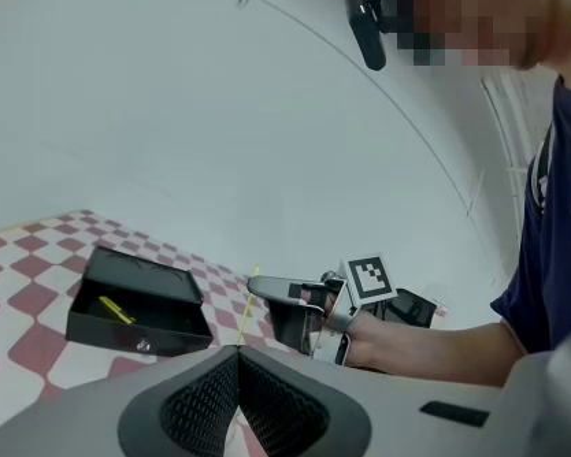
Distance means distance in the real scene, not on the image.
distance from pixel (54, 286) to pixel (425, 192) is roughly 2027 mm
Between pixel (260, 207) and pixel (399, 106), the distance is 1198 mm.
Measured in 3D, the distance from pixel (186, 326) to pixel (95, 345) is 199 mm.
